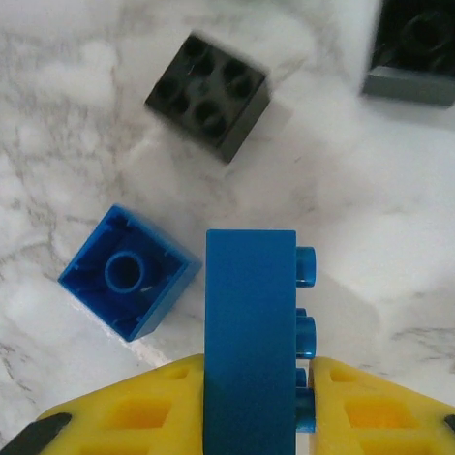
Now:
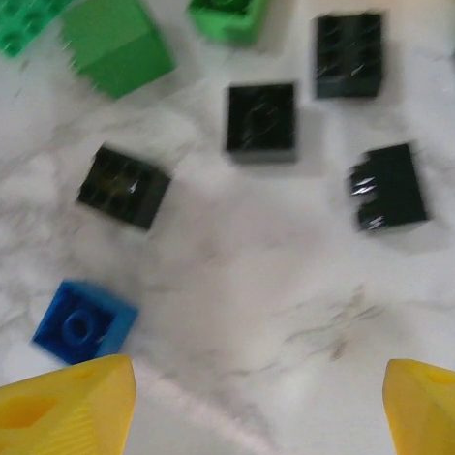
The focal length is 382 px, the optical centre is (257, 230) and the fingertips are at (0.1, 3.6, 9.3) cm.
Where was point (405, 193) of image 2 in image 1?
out of view
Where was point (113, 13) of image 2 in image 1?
out of view
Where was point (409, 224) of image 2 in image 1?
out of view
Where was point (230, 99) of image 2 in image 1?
out of view
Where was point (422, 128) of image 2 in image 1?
out of view
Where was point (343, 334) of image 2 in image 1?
out of view
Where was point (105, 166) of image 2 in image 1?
[196, 60]
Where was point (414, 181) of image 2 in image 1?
out of view
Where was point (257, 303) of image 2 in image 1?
[362, 281]
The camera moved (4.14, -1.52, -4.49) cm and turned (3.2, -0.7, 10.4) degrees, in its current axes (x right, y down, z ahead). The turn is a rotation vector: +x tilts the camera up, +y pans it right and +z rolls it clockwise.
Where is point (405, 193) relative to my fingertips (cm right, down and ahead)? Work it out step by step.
In image 1: out of view, so can't triangulate
Depth by eye ~ 14.3 cm
Right of the camera = (x - centre x) * depth / focal length = (405 - 257) * 14.3 / 382 = 5.5 cm
Down from the camera = (y - centre y) * depth / focal length = (193 - 230) * 14.3 / 382 = -1.4 cm
Offset = (right, down, depth) - fingertips = (5.5, -1.4, 14.3) - (0.1, 3.6, 9.3) = (5.4, -5.0, 5.0) cm
Would closing now pinch that exact spot? no
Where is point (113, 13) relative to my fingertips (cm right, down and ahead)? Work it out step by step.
In image 1: out of view, so can't triangulate
Depth by eye ~ 17.3 cm
Right of the camera ~ -6.6 cm
Down from the camera ~ -10.0 cm
Offset = (right, down, depth) - fingertips = (-6.6, -10.0, 17.3) - (0.1, 3.6, 9.3) = (-6.7, -13.6, 8.0) cm
Would closing now pinch that exact spot? no
